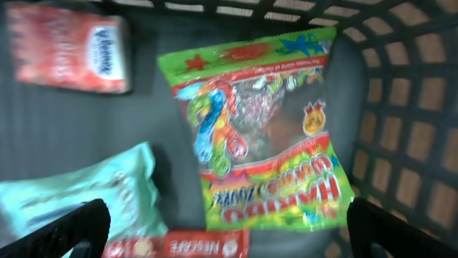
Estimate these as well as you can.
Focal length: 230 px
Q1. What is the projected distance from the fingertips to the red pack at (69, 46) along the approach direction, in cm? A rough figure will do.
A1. To be level with the red pack at (69, 46), the gripper must still advance 10 cm.

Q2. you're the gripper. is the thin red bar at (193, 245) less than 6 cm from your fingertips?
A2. No

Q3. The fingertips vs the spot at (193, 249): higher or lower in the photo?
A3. The fingertips are higher in the photo.

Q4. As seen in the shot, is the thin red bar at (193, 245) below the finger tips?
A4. Yes.

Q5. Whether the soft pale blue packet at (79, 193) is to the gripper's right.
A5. No

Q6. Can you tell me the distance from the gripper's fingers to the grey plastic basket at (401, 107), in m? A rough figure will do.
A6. The grey plastic basket at (401, 107) lies roughly 0.16 m from the fingertips.

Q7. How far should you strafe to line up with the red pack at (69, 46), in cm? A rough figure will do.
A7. The horizontal offset in the image from the tool tip to the red pack at (69, 46) is 11 cm left.

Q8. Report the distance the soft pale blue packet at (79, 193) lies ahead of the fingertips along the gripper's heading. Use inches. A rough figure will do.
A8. The remaining forward travel before the fingers are even with the soft pale blue packet at (79, 193) is 3 in.

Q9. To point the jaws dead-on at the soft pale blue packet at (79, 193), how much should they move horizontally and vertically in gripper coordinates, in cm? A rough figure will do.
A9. The alignment correction needed for the soft pale blue packet at (79, 193) in the gripper's own frame is 12 cm left and 5 cm down.

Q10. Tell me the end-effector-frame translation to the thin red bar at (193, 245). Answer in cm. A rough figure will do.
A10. The fingertips will meet the thin red bar at (193, 245) after a gripper-frame move of 3 cm left, 11 cm down and 7 cm forward.

